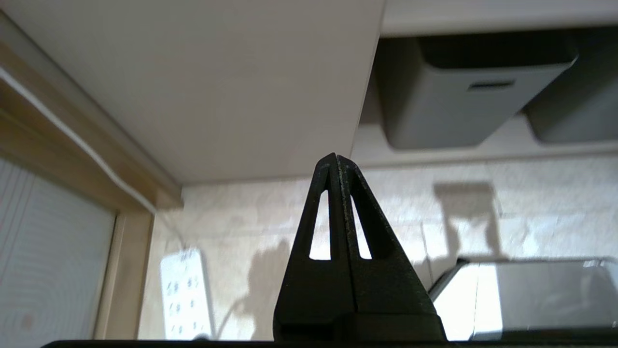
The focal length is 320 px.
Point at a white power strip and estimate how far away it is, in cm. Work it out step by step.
Position in the image: (183, 285)
Endpoints: (162, 297), (206, 293)
Size in the image = sqrt((206 - 162)**2 + (297 - 293)**2) = 44 px
Real size ~ 10.0 cm
Distance from the camera = focal length * real size / size in the image = 320 * 10.0 / 44 = 72.7 cm
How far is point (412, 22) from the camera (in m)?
0.408
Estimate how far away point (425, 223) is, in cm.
77.3
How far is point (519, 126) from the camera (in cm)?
82.1
